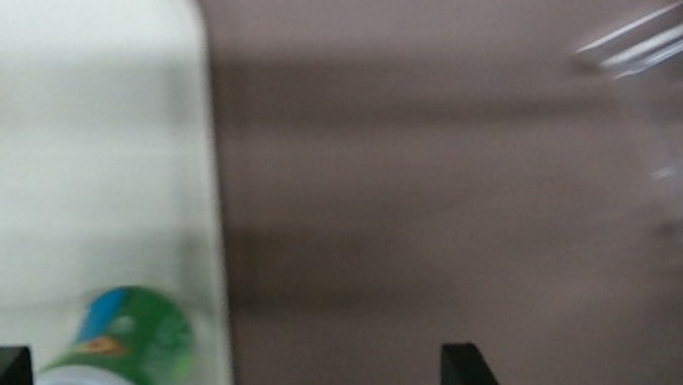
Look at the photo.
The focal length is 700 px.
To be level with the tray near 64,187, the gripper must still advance 0.15 meters.
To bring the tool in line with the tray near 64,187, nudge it left.
